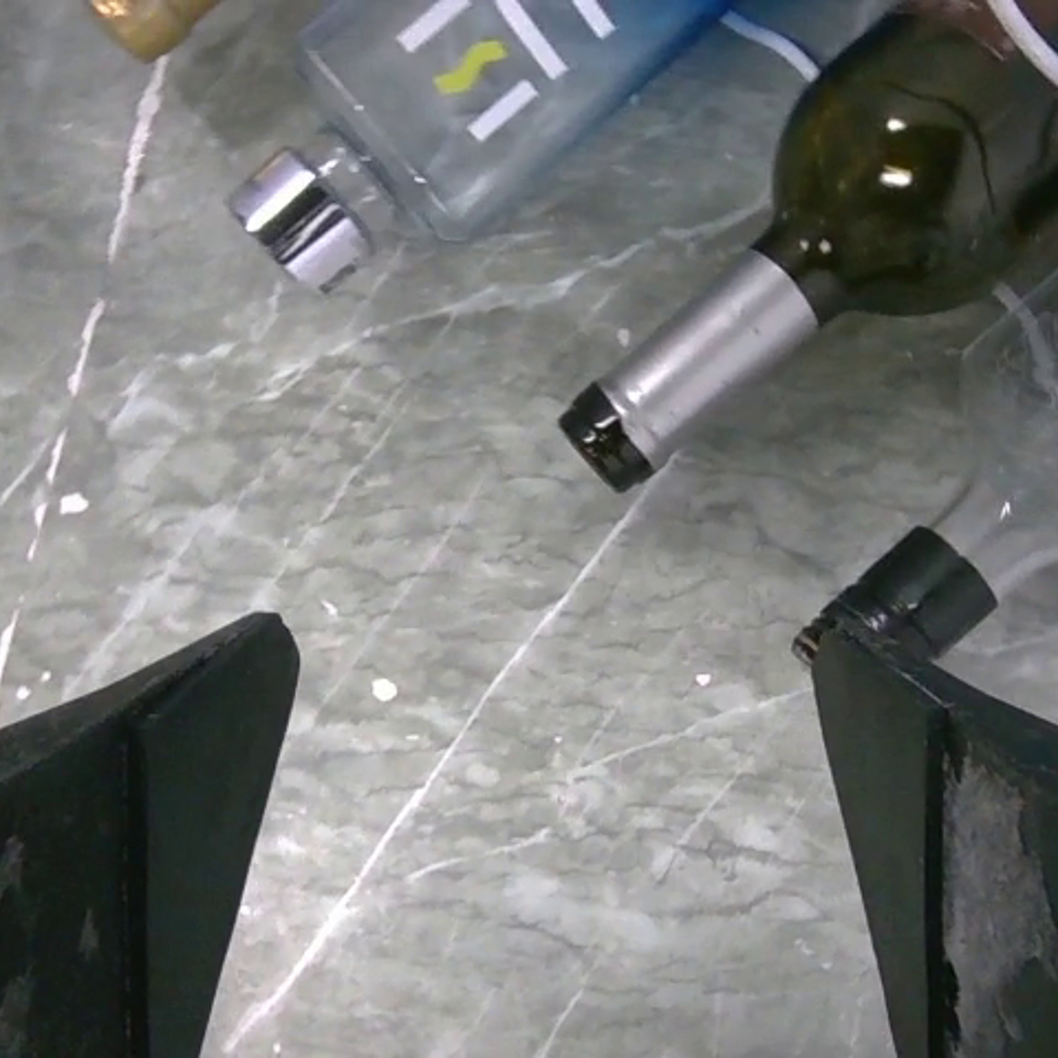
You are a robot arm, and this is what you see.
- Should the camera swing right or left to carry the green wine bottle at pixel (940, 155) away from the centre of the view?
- Left
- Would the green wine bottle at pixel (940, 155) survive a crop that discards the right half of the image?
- No
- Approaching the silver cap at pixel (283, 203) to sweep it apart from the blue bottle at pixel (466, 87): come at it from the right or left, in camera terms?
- Right
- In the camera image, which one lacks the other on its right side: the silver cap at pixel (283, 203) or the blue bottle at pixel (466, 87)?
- The blue bottle
